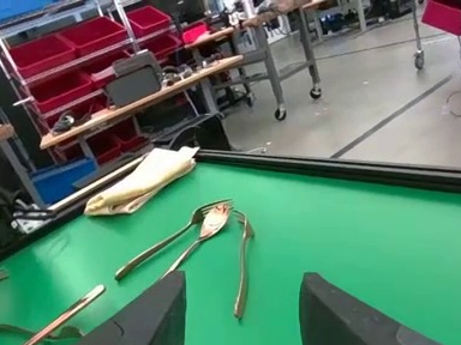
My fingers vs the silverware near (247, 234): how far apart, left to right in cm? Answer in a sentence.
That's 3.6 centimetres right.
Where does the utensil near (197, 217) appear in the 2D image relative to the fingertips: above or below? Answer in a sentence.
The utensil near (197, 217) appears above the fingertips in the 2D image.
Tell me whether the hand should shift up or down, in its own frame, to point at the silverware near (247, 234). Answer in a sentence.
To aim directly at the silverware near (247, 234), the end effector must shift, in its own frame, down.
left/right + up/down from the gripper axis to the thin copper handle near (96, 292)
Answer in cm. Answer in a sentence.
Move the gripper 13.2 centimetres left and 17.4 centimetres down.
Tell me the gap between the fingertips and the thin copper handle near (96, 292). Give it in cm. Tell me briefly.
My estimate: 35.3 centimetres.
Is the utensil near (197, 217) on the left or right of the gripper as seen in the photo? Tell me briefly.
Left for the utensil near (197, 217).
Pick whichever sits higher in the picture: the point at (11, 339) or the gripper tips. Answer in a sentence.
In the picture, the gripper tips appear higher than the point at (11, 339).
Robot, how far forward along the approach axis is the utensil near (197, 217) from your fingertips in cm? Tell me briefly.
About 38.3 centimetres along the axis.
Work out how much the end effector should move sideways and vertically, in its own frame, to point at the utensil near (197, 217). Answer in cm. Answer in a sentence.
To line the gripper up with the utensil near (197, 217) in its own frame, it should move 2.2 centimetres left and 12.4 centimetres down.
